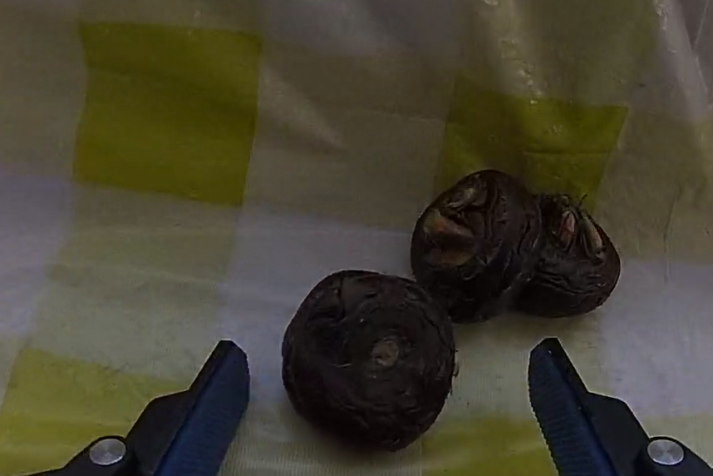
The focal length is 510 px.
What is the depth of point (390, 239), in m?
0.154
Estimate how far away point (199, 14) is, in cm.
12.5
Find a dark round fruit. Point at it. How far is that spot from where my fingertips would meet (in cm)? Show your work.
Where the fingertips would meet: pixel (391, 356), depth ≈ 13.1 cm
Dark round fruit: pixel (369, 344), depth ≈ 10.9 cm
Ahead = object depth - fingertip depth = 10.9 - 13.1 = -2.2 cm
Right of the fingertips ≈ -0.5 cm
Down from the fingertips ≈ -0.8 cm
Distance = sqrt(ahead^2 + right^2 + down^2) = sqrt((-2.2)^2 + (-0.5)^2 + (-0.8)^2) = 2.4 cm
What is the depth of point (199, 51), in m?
0.131
